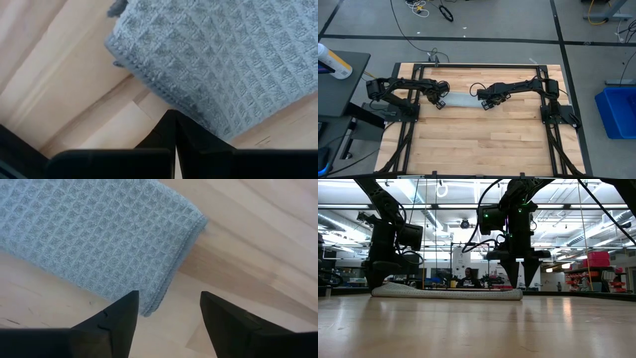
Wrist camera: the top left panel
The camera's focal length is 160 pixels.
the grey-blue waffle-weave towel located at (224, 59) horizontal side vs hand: Right
